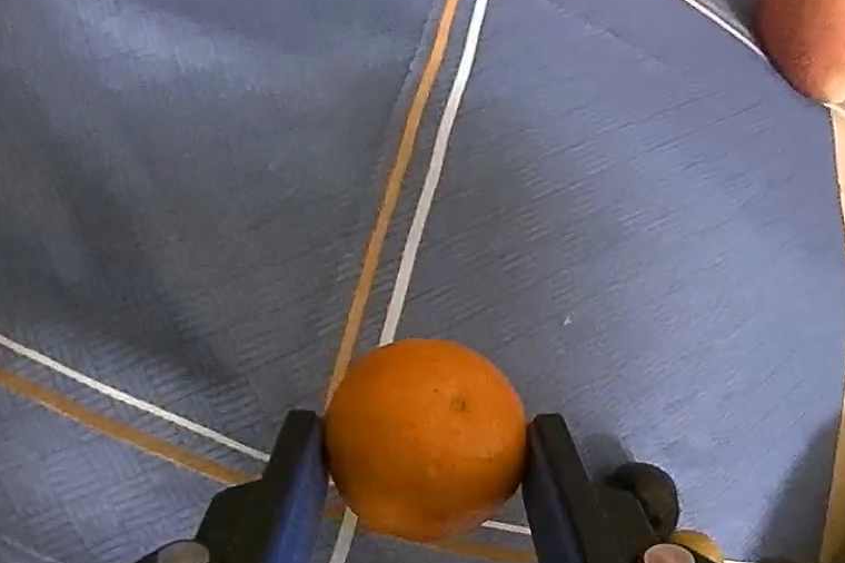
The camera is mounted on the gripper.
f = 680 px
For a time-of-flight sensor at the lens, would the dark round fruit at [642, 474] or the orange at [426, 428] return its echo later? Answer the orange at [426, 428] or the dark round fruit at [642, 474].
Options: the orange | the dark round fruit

the dark round fruit

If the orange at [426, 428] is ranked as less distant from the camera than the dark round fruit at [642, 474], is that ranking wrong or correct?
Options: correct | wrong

correct

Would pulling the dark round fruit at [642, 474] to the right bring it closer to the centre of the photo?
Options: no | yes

no

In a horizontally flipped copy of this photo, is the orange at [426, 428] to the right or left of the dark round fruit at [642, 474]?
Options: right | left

right

